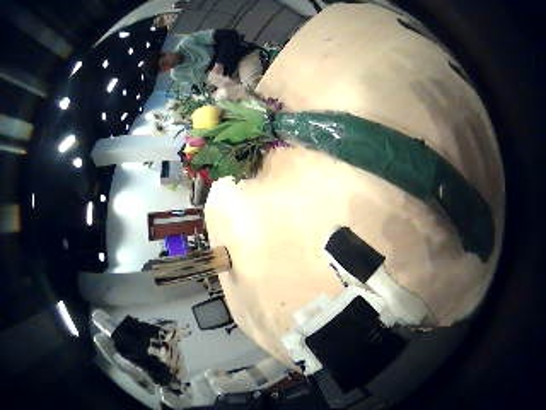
- depth from camera for the spot at pixel (384, 210)
Use millimetres.
- 98 millimeters
- I'm trying to tell which is farther from the camera, the spot at pixel (215, 216) or the spot at pixel (238, 205).
- the spot at pixel (215, 216)
- i need the depth for the spot at pixel (260, 103)
Use millimetres.
- 140 millimeters
- Taking the spot at pixel (355, 103) as the reference, how far behind it is the spot at pixel (268, 202) in depth? Use millimetres.
- 140 millimeters
- Give me the depth of the spot at pixel (215, 139). Use millimetres.
- 146 millimeters
